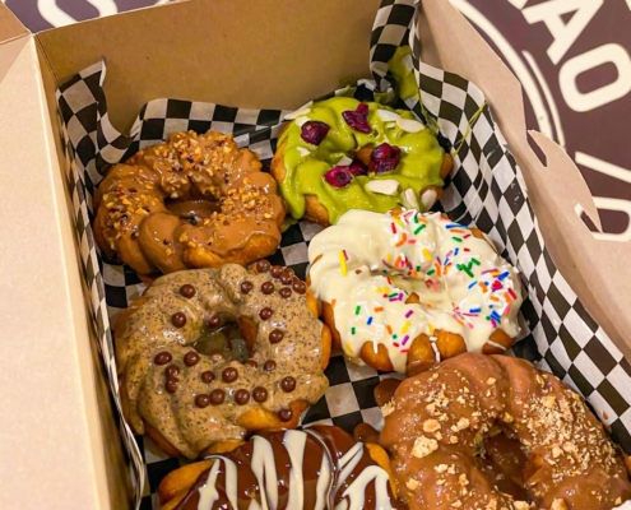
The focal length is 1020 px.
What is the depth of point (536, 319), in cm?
46.3
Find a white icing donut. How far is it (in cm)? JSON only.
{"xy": [406, 268], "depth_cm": 47.5}
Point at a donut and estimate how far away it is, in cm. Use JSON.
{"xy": [214, 362], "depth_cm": 43.8}
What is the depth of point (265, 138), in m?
0.523
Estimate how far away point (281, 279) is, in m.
0.458
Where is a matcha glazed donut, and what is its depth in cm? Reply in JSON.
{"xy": [357, 161], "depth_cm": 51.4}
